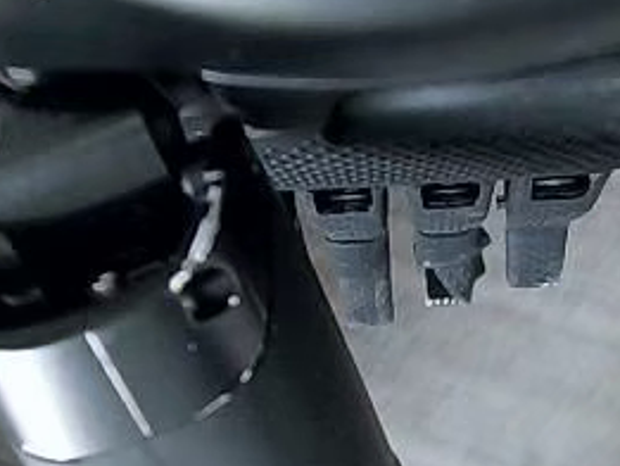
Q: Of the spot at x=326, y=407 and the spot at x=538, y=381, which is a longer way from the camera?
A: the spot at x=538, y=381
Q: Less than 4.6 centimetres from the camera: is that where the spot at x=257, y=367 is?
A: no
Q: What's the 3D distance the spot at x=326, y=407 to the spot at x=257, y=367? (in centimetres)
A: about 1.0 centimetres
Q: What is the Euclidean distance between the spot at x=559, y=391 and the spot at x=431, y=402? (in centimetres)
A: about 11.1 centimetres
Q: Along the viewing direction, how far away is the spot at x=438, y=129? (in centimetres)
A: about 6.1 centimetres
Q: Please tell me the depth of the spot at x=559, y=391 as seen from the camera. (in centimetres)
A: about 58.4 centimetres
